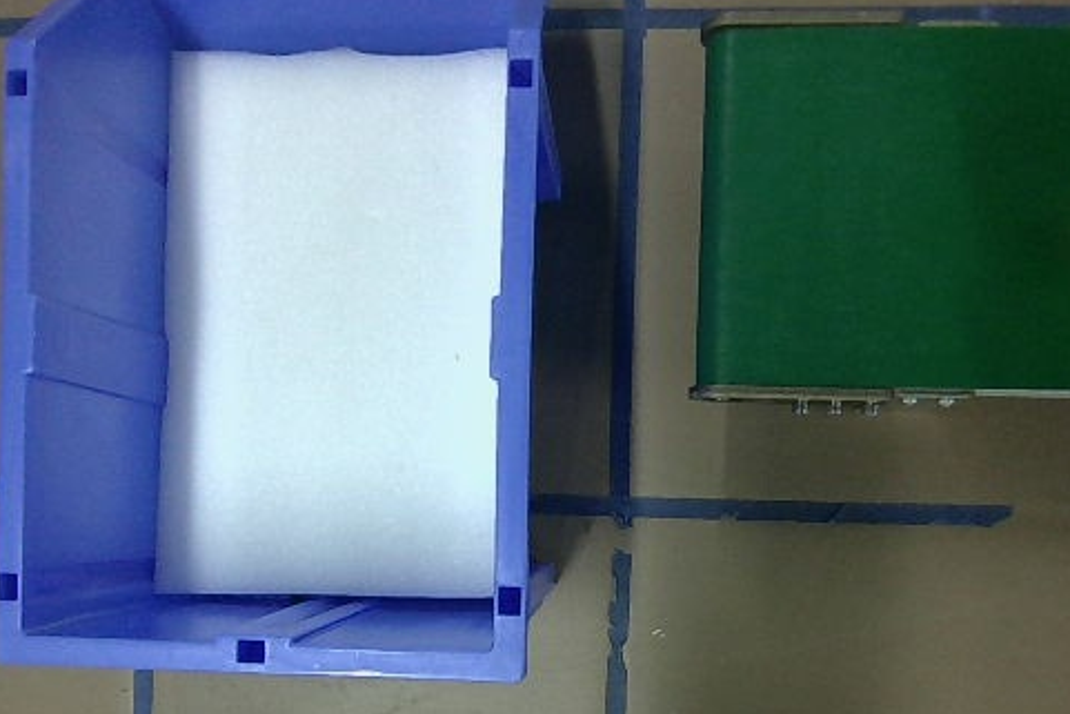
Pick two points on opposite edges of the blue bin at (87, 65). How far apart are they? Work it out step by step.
Real size ≈ 20.1 cm
Edges: (3, 319), (530, 328)
Size in the image = √((530 − 3)² + (328 − 319)²) = 527 px
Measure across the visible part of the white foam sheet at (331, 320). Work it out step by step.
Real size ≈ 25.2 cm
Edges: (324, 591), (338, 51)
Size in the image = √((338 − 324)² + (591 − 51)²) = 540 px
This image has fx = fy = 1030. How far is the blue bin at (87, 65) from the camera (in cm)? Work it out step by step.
Depth = focal length × real size / size in the image = 1030 × 20.1 / 527 = 39.3 cm
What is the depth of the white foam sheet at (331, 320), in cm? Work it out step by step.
Depth = focal length × real size / size in the image = 1030 × 25.2 / 540 = 48.1 cm
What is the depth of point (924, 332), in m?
0.42
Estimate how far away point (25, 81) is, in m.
0.39
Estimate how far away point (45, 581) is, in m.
0.40
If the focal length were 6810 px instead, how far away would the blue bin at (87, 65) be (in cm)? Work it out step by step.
Depth = focal length × real size / size in the image = 6810 × 20.1 / 527 = 259.7 cm
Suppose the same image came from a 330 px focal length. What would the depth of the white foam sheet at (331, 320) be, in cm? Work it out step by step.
Depth = focal length × real size / size in the image = 330 × 25.2 / 540 = 15.4 cm
